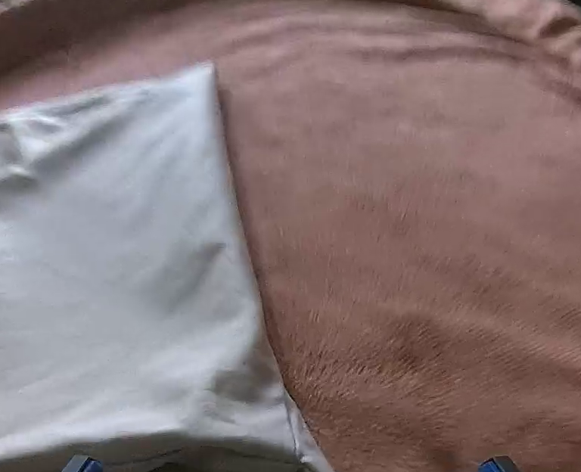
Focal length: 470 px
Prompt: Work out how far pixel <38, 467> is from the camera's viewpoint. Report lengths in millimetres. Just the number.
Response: 178

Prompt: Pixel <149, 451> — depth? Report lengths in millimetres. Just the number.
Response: 180

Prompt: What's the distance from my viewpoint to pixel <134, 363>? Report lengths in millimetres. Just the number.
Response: 219

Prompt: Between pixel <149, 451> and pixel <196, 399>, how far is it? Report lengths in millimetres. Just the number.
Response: 31

